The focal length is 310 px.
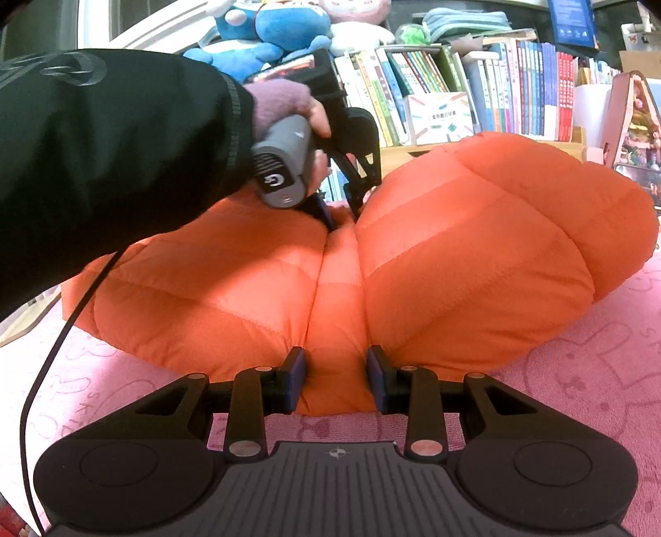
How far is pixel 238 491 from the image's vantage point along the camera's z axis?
4.4cm

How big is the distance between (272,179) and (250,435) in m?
0.125

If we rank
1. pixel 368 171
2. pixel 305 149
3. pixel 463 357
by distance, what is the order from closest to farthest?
pixel 463 357
pixel 305 149
pixel 368 171

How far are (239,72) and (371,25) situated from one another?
29.4cm

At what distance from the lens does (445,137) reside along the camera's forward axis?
0.477 m

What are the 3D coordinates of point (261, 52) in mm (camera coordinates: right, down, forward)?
(-143, -437, 447)

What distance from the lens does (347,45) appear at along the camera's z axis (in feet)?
1.558

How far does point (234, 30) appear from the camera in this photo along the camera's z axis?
1.389 ft

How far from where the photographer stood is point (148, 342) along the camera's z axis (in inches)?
5.63

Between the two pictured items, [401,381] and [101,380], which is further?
[101,380]

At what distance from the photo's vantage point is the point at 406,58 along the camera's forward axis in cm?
47.2

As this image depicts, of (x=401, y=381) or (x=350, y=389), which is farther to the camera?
(x=350, y=389)

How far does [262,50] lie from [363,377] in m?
0.593

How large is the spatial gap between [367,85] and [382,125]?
8.6cm

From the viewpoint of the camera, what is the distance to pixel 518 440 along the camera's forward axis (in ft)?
0.173

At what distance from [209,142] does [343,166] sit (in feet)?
0.621

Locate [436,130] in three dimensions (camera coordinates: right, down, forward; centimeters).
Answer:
(17.2, -26.9, 47.3)

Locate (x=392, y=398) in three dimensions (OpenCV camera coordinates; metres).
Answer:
(0.017, 0.035, 0.090)

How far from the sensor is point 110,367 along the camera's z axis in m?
0.199

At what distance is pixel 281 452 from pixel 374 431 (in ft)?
0.268

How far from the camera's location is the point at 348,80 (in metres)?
0.499

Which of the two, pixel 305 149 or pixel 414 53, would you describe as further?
pixel 414 53

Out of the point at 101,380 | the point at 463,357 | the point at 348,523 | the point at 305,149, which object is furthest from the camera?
the point at 101,380
